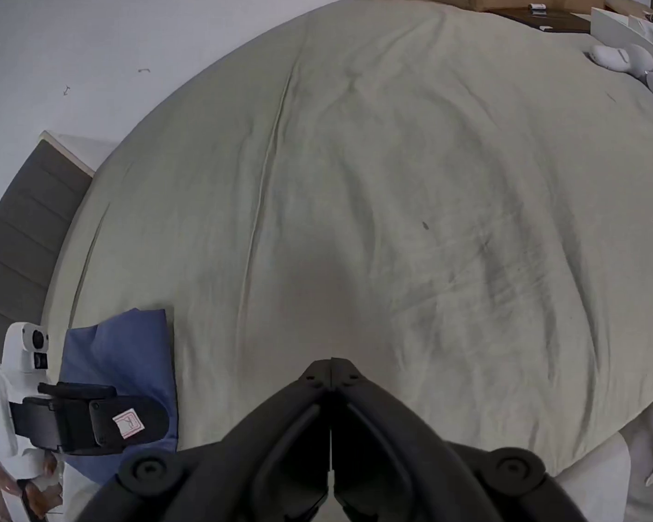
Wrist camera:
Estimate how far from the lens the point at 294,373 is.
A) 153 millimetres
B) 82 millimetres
A
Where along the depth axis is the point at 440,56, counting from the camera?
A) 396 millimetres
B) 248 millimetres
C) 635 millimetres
B
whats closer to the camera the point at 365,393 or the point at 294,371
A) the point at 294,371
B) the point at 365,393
B
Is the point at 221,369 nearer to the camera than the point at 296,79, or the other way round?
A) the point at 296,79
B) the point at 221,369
B
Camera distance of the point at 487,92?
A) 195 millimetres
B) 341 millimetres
A
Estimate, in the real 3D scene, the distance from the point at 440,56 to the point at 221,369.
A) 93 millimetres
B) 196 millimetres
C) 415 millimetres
C
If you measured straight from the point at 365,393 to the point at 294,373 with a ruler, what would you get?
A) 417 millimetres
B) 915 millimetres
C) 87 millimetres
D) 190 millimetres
C
